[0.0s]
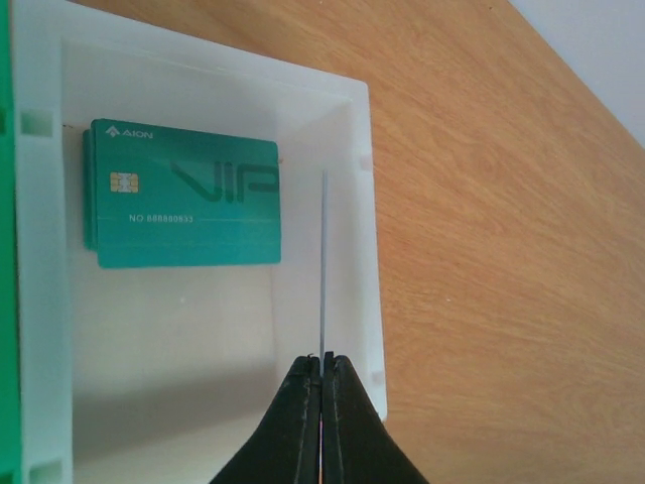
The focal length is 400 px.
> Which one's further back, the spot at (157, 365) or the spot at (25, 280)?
The spot at (157, 365).
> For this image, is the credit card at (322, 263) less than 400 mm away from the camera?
Yep.
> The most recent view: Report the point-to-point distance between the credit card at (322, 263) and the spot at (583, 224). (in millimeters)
400 mm.
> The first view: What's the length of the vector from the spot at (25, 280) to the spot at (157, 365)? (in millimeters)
99 mm.
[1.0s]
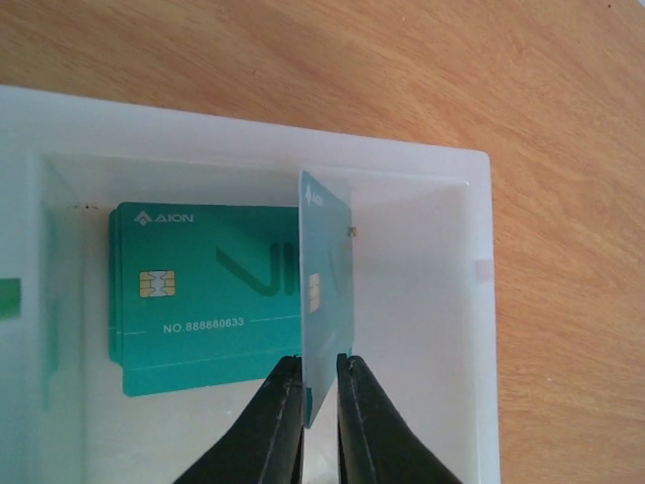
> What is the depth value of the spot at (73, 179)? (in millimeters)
87 mm.
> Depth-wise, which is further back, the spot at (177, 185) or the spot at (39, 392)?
The spot at (177, 185).
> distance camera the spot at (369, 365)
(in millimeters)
156 mm.
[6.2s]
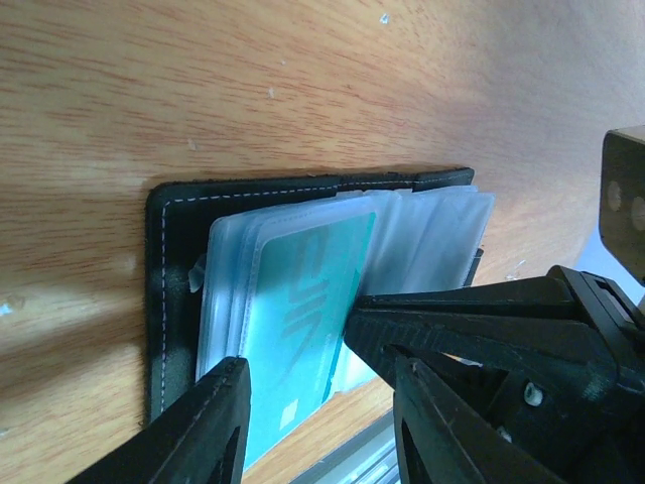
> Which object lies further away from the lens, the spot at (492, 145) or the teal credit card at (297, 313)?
The spot at (492, 145).
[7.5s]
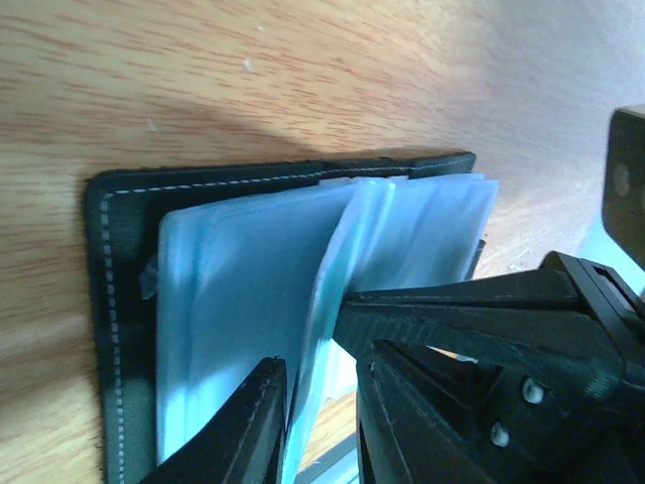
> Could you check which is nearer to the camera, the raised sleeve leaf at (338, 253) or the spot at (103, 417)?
The spot at (103, 417).
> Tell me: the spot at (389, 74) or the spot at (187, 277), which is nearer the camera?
The spot at (187, 277).
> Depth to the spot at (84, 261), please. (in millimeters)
75 mm.
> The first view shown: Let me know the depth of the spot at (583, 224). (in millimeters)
442 mm.
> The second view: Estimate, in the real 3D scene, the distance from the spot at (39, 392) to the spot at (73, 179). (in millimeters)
45 mm.
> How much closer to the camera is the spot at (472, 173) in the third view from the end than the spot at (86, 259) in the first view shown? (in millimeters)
57 mm.
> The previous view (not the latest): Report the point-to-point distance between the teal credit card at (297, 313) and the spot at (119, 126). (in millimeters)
69 mm.
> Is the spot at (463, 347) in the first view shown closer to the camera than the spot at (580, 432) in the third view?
Nope.
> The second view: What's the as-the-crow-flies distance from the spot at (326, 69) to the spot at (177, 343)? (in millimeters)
135 mm.
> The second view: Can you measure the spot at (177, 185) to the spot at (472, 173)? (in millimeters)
82 mm.
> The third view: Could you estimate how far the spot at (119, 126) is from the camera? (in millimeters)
74 mm.
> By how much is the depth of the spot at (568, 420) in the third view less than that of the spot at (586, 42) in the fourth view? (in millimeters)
116 mm.
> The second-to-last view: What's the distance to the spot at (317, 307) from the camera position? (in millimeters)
127 mm.
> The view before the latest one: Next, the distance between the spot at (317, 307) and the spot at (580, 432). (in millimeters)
83 mm.
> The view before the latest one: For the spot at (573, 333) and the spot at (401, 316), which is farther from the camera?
The spot at (401, 316).
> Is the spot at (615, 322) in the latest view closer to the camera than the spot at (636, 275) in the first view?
Yep.
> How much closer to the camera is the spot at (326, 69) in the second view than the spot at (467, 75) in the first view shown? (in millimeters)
157 mm.
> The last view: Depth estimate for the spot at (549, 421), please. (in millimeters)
107 mm.
